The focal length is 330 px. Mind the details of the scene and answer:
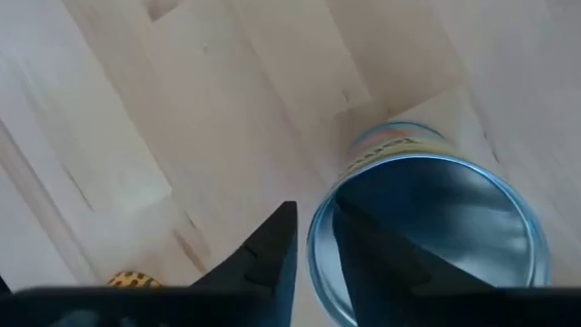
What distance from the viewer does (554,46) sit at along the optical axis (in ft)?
0.501

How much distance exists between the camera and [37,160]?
0.730 ft

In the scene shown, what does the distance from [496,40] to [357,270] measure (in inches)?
5.39

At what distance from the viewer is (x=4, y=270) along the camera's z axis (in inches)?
10.12

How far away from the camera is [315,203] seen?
0.196 metres

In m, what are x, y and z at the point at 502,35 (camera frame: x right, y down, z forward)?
(0.101, -0.061, 0.155)

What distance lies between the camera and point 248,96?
0.185 metres

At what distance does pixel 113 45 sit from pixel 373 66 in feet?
0.486

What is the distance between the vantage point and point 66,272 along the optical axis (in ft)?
0.808

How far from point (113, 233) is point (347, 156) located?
16.8 centimetres

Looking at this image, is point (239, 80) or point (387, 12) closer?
point (387, 12)

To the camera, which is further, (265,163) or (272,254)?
(265,163)

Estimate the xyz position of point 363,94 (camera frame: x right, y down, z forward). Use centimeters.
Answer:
(3.8, -3.6, 17.4)

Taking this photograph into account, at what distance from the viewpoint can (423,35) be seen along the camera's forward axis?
16.1cm

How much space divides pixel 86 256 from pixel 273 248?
0.226 meters

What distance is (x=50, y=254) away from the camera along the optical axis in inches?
9.61

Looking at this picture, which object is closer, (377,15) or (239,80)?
(377,15)
